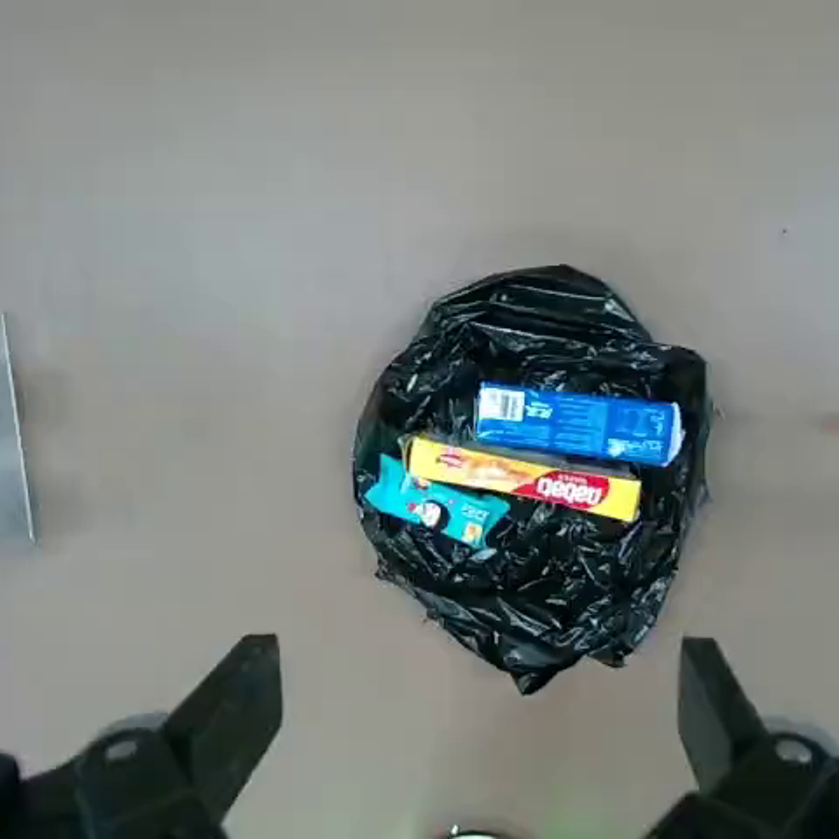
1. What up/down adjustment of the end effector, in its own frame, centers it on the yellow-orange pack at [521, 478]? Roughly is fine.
Move the gripper 4 centimetres down.
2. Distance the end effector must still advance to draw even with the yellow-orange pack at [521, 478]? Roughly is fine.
The yellow-orange pack at [521, 478]: 42 centimetres.
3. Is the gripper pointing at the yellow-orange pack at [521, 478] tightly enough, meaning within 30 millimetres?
No
